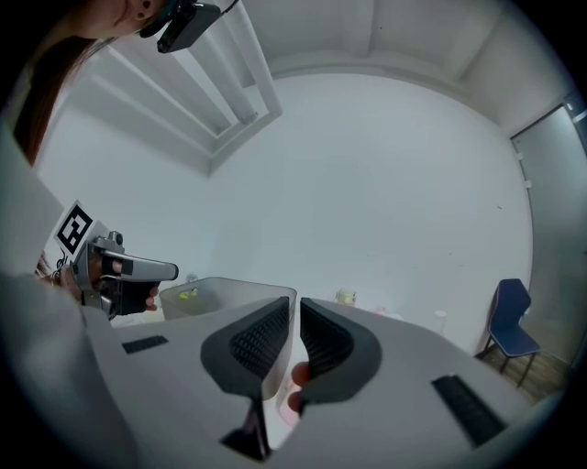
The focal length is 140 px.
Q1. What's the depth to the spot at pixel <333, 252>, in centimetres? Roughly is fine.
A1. 68 cm, roughly.

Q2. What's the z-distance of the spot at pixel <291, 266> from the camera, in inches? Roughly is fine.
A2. About 28 in.

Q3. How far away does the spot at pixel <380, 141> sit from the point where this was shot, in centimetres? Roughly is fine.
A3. I'd estimate 68 cm.

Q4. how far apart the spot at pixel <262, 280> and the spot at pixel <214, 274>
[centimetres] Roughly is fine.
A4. Straight line: 34 cm.

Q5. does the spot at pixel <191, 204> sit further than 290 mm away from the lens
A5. yes

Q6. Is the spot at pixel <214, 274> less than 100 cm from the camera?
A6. yes

